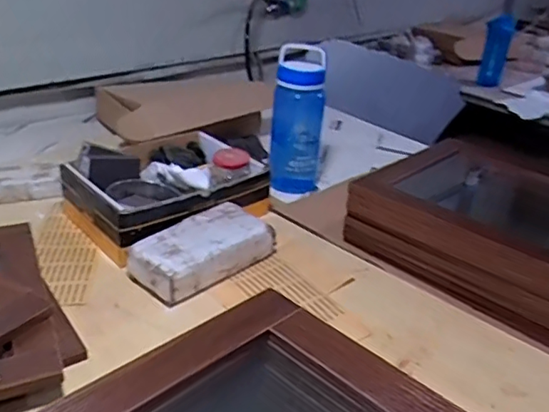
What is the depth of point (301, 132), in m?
1.097
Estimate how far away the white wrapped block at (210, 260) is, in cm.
87.2
